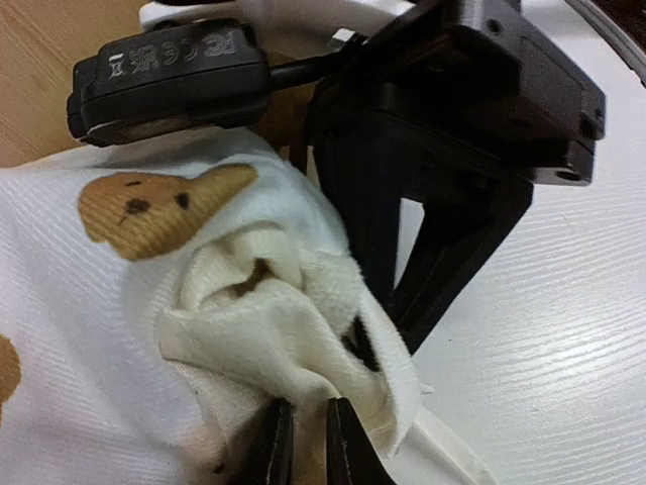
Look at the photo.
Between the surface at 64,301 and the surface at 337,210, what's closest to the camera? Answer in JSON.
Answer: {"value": "surface at 64,301"}
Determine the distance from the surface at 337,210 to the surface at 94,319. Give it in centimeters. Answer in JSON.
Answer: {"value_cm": 7.1}
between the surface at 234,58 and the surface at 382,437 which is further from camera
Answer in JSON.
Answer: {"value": "surface at 382,437"}
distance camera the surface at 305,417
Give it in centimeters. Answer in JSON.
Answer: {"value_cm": 8.1}
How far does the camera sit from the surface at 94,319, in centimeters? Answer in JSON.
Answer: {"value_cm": 6.3}
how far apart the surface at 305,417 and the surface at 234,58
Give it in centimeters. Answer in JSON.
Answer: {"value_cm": 9.0}
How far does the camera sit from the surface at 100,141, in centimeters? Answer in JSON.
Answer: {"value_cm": 7.5}
